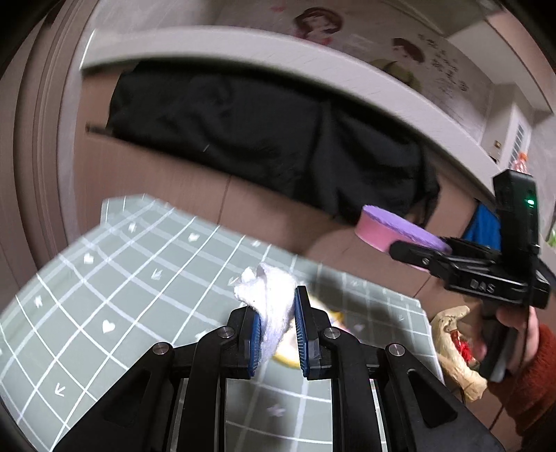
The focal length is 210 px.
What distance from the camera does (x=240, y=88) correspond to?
0.259 meters

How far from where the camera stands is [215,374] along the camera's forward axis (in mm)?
51

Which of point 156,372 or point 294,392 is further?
point 294,392

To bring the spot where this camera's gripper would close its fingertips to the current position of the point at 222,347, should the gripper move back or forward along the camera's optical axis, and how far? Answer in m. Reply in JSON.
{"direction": "back", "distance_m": 0.065}

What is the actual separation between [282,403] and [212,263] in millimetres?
208

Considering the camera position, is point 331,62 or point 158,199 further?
point 158,199

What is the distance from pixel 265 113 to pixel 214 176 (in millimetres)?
138

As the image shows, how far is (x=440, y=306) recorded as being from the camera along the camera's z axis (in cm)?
39.3

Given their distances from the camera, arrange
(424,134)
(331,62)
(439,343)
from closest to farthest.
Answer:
(331,62) → (424,134) → (439,343)

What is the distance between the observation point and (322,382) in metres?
0.189

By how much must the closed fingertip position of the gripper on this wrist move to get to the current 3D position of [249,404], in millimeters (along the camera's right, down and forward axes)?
(-27, 120, 18)

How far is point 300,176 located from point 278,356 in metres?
0.240

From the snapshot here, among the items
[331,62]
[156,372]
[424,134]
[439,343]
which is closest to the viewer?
[156,372]

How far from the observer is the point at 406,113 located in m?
0.228

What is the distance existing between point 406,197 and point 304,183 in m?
0.168

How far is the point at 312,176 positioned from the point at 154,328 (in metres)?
0.271

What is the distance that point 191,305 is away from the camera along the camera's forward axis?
22.3cm

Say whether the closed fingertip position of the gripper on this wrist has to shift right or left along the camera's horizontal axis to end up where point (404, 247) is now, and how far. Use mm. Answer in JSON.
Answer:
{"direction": "right", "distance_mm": 113}

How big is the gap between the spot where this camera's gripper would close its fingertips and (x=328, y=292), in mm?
216

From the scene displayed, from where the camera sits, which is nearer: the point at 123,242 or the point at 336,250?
the point at 123,242

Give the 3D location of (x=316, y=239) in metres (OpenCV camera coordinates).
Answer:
(0.065, 0.008, 0.366)

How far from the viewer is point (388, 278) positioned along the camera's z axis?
1.237 ft

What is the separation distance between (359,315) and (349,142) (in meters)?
0.261

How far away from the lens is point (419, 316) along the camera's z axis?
0.333 m

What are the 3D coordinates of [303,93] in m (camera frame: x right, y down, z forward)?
(0.036, -0.202, 0.256)

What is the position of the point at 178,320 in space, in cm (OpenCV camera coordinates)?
(-10.9, 9.3, 20.0)

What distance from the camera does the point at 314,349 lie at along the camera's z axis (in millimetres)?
67
